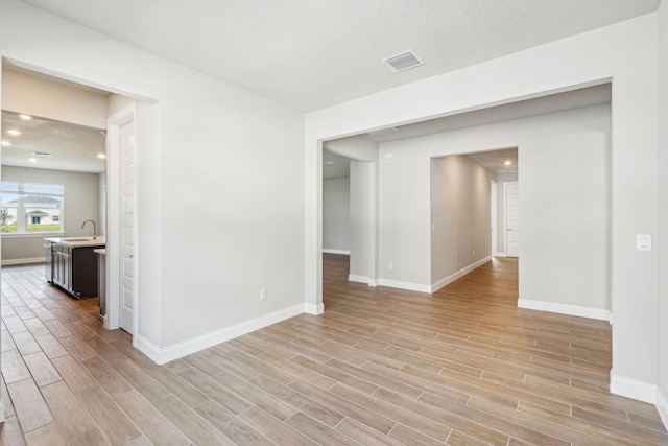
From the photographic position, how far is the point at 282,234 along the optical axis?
3.96m

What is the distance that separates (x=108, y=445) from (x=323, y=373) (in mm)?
1479

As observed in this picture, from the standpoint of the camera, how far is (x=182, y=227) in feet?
9.56

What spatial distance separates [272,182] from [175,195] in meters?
1.21

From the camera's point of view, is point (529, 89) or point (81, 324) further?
point (81, 324)

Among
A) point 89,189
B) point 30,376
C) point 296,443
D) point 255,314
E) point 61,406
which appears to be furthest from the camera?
point 89,189

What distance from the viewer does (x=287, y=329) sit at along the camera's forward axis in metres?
3.64

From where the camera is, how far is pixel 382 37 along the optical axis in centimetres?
247

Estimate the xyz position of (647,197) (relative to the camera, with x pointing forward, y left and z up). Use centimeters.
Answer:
(216, -220, 18)

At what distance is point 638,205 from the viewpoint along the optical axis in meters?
2.20

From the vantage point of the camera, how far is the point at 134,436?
187 centimetres

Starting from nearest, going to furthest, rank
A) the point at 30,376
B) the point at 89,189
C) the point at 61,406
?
the point at 61,406 < the point at 30,376 < the point at 89,189

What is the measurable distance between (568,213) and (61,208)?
1226 centimetres

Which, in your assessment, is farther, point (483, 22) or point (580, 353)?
point (580, 353)

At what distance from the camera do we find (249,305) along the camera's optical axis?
3553 mm

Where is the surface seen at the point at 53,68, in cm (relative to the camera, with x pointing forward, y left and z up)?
(217, 197, 109)

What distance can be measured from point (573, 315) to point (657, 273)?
2374 millimetres

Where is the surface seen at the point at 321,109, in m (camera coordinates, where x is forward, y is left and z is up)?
(4.09, 0.16, 1.51)

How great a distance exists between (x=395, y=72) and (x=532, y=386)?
2.99 meters

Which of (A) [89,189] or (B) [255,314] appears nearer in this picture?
(B) [255,314]

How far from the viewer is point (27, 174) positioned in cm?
845

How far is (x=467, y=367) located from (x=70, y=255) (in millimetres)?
5882

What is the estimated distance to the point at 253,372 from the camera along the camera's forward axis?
2.64 metres
